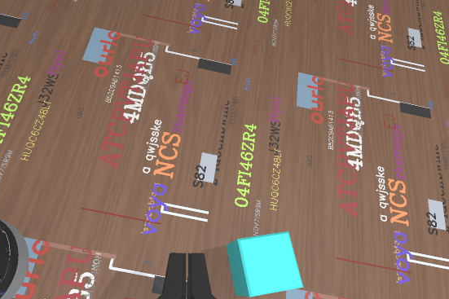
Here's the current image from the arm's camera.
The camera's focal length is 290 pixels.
Tell me the sideways distance I'd have to cover to line up with the spot at pixel (150, 149). Measure in centimeters. Roughly is fine.
3 cm left
Lateral shift needed to align the end effector with the cube at pixel (263, 265)? Measure in centimeters. Roughly is fine.
4 cm right
teleop check: sideways distance from claw to the spot at pixel (419, 253)? Measure in centimeters. Roughly is fine.
17 cm right
Determine, in the wrist camera frame, whether the TCP must shift up or down to point straight at the spot at pixel (150, 149).
Up
